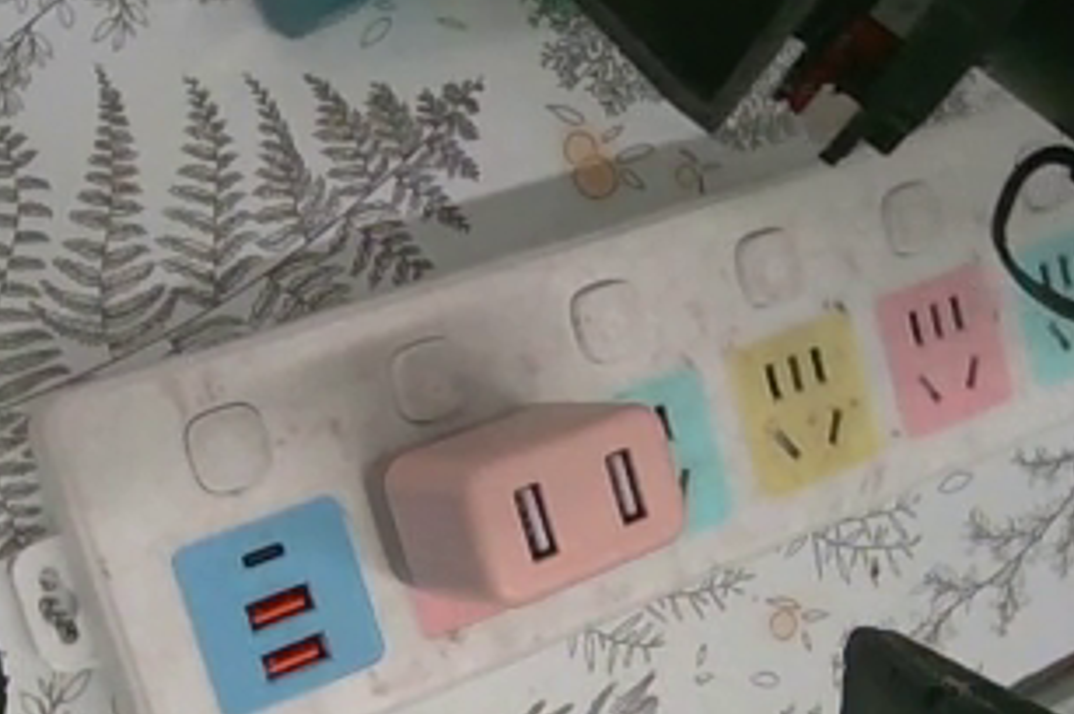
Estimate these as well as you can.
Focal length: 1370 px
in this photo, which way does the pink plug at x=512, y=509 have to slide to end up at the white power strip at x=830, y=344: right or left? Right.
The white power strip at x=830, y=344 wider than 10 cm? Nope.
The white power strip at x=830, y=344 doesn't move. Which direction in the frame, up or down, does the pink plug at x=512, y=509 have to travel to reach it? Up.
